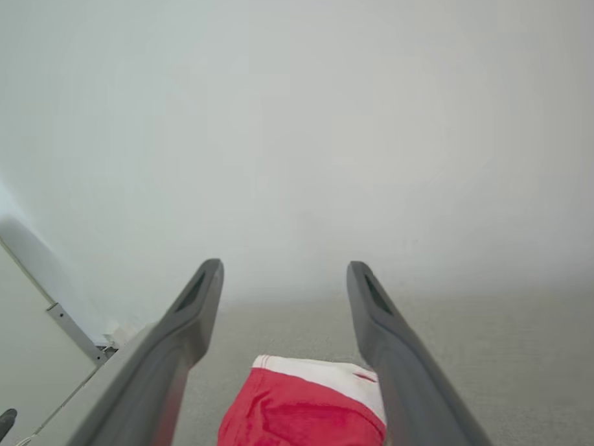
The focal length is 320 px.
Depth to point (353,441), please. (Unit: millimeters) Answer in a sentence.
Its depth is about 261 millimetres.
The garment located at (304,413) and point (482,313): distance? (Unit: millimeters) Tell me briefly.
Around 245 millimetres, point to point.
Tell me how far into the scene the garment located at (304,413) sits, measured from the camera. (Unit: millimeters) Answer in a sentence.
The depth is 288 millimetres.
Estimate depth: point (576,167). (Unit: millimeters) Tell me briefly.
449 millimetres, roughly.
what depth is point (351,249) at
(Unit: millimeters) Answer in a sentence.
It's roughly 649 millimetres from the lens.
If I drew a straight line from point (351,249) to point (341,100), how long would it be? (Unit: millimeters) Tell me briefly.
Best guess: 284 millimetres.
Along the viewing direction, how far away is point (569,120)? (Unit: millimeters) Answer in a sentence.
Its depth is about 427 millimetres.
